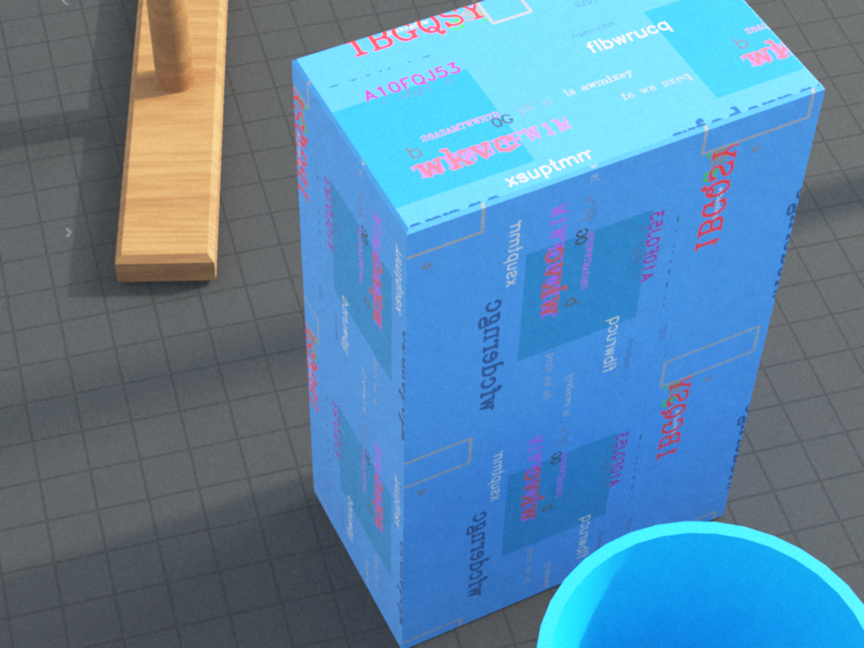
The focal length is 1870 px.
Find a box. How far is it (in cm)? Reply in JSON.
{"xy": [537, 282], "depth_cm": 40.3}
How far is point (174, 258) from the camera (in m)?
0.568
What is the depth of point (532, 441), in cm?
44.8
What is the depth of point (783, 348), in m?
0.563
